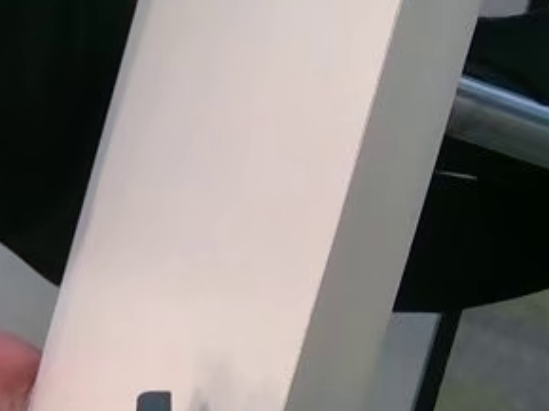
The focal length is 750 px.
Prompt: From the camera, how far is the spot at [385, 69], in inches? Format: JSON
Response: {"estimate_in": 5.4}

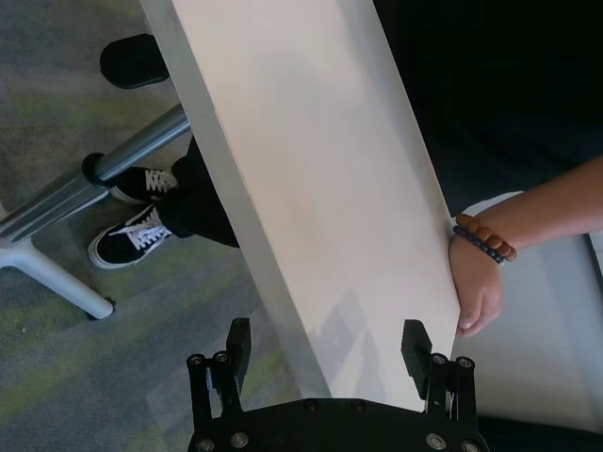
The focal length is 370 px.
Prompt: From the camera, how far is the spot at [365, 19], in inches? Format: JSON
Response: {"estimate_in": 15.9}

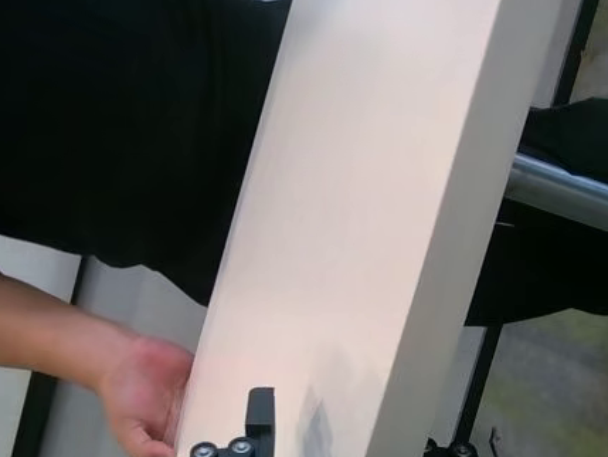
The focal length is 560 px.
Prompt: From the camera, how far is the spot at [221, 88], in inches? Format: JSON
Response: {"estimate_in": 24.2}

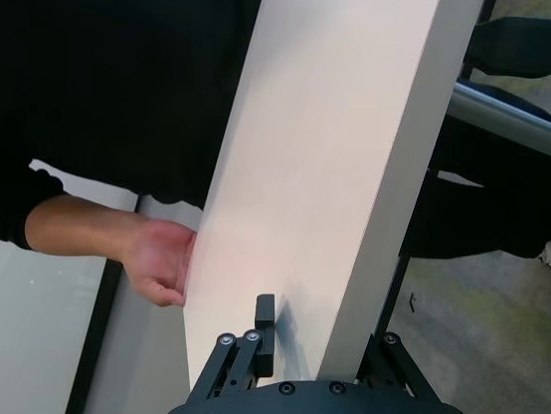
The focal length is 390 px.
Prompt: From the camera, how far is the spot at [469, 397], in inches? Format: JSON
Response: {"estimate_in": 41.3}

